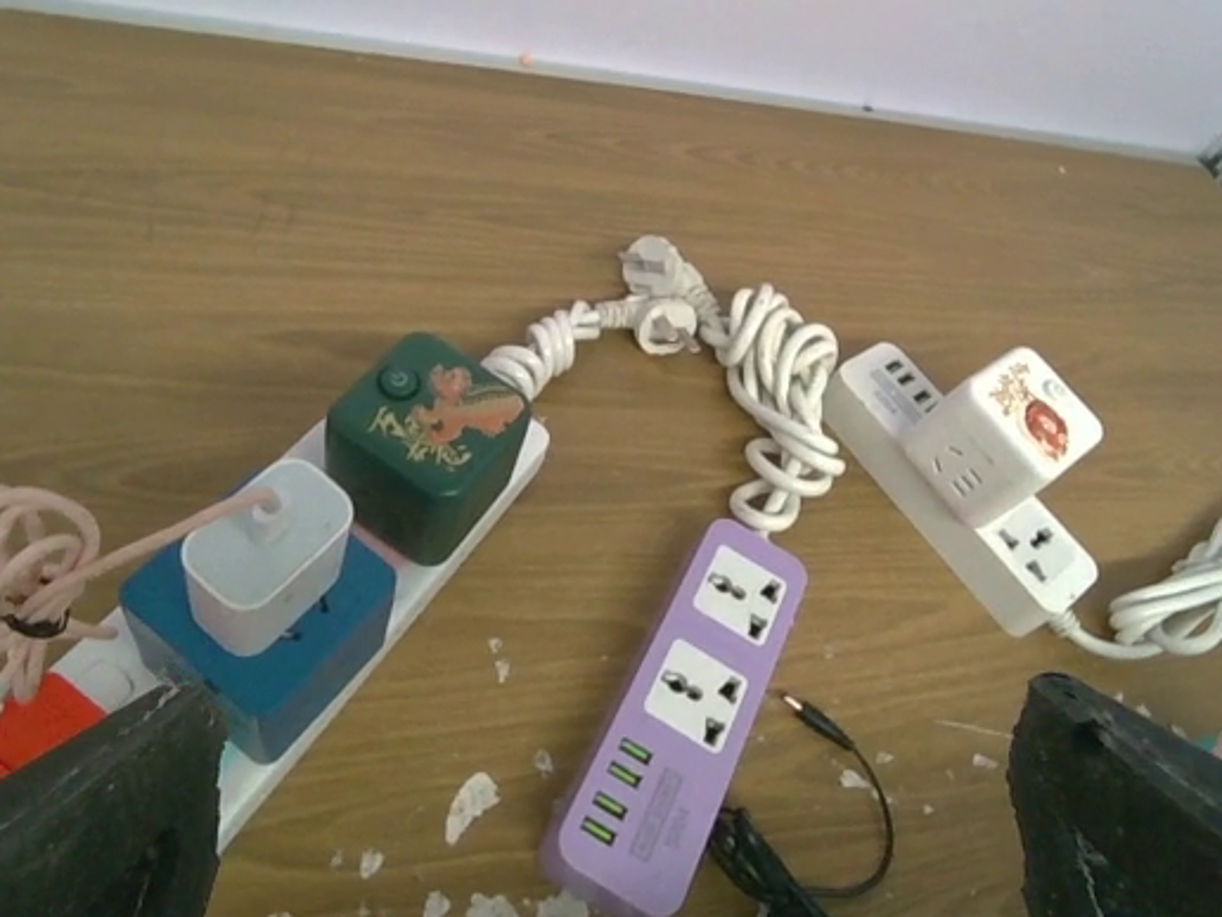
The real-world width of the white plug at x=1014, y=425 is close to 7 cm.
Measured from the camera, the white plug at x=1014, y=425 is 40 cm away.
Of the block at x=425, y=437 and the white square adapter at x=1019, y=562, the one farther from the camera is the white square adapter.
